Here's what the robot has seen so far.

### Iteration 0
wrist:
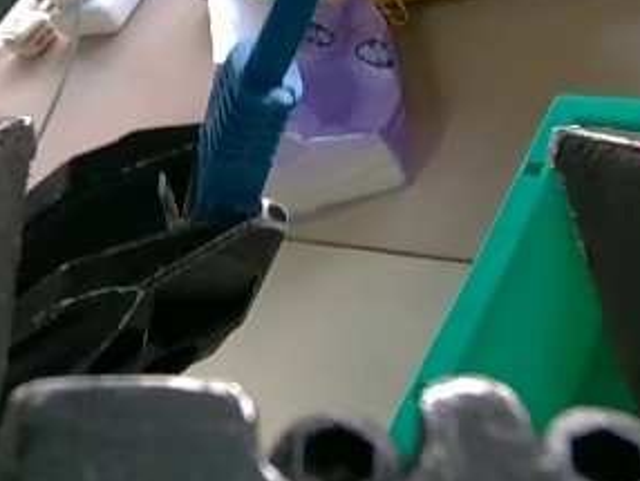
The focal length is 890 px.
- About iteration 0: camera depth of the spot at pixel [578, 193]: 10 cm

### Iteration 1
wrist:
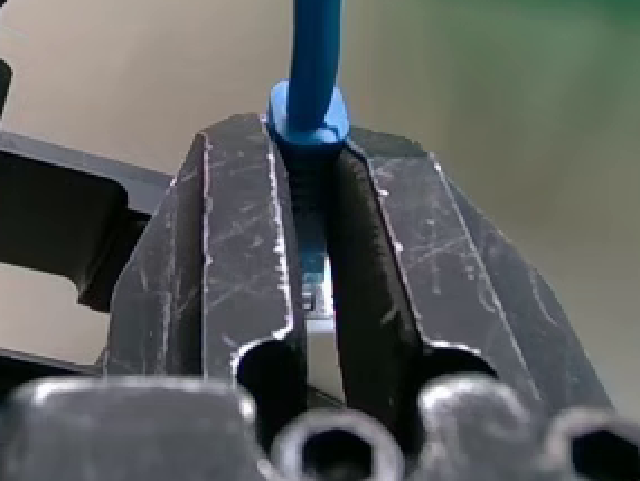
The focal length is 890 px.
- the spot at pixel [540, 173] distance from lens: 16 cm
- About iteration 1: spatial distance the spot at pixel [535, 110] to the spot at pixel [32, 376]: 10 cm
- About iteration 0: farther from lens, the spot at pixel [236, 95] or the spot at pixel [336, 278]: The spot at pixel [336, 278]
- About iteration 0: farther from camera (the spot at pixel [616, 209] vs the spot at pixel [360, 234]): The spot at pixel [360, 234]
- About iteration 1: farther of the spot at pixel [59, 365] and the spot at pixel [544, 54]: The spot at pixel [544, 54]
